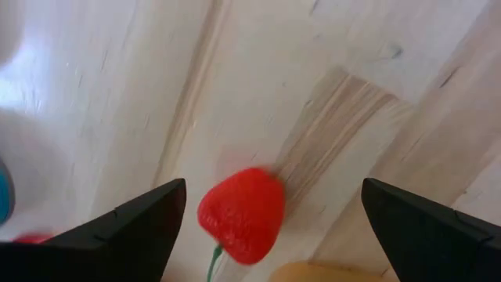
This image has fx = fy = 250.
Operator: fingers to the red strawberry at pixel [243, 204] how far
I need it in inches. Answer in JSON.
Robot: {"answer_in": 0.6}
